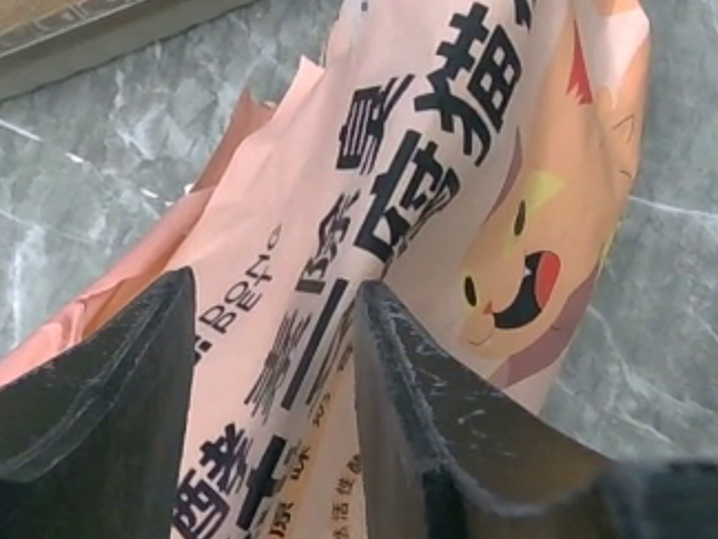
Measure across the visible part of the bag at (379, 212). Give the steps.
True size ~ 12.3 cm
Edges: (235, 116), (569, 339)
Size in pixels = sqrt((569 - 235)**2 + (339 - 116)**2) = 402 px
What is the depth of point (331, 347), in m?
0.17
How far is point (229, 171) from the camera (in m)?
0.26
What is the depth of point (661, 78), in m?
0.35
